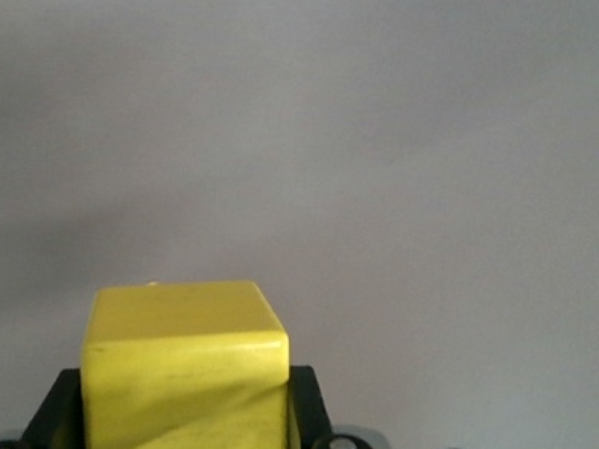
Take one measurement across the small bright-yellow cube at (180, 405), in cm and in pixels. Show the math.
True size ≈ 4.9 cm
Opposite edges: (83, 414), (291, 395)
Size in the image = sqrt((291 - 83)^2 + (414 - 395)^2) = 209 px
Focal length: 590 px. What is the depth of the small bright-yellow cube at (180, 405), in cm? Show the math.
Depth = focal length * true size / size in the image = 590 * 4.9 / 209 = 13.8 cm
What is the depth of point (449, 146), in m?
0.360
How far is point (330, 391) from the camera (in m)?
0.413
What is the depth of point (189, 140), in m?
0.335
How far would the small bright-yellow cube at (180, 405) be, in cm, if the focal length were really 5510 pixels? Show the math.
Depth = focal length * true size / size in the image = 5510 * 4.9 / 209 = 129.2 cm
